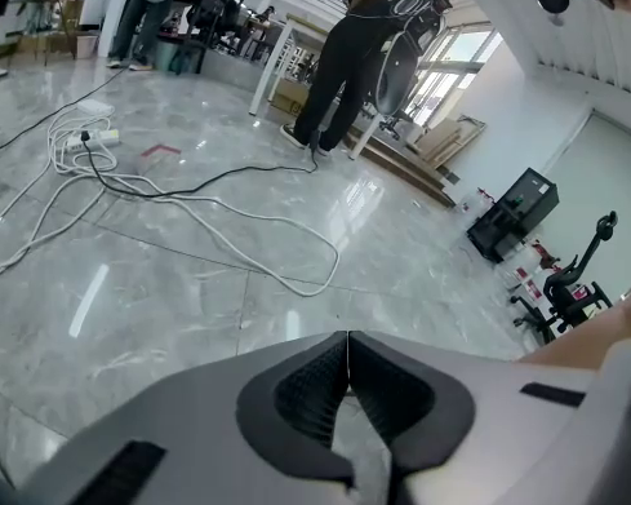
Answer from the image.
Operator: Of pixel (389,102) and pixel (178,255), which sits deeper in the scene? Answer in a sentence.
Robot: It's pixel (389,102).
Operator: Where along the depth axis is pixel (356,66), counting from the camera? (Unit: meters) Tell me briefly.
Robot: Somewhere near 0.81 m.
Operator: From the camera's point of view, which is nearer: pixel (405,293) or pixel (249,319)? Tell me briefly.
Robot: Pixel (249,319), it seems.
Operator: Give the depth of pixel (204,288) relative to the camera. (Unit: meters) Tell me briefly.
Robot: Close to 0.39 m.
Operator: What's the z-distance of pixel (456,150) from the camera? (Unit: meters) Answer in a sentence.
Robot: The camera is 2.49 m from pixel (456,150).
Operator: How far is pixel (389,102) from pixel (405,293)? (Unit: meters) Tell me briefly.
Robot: Best guess: 1.02 m.
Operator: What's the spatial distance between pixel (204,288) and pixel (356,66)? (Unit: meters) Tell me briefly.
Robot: About 1.28 m.
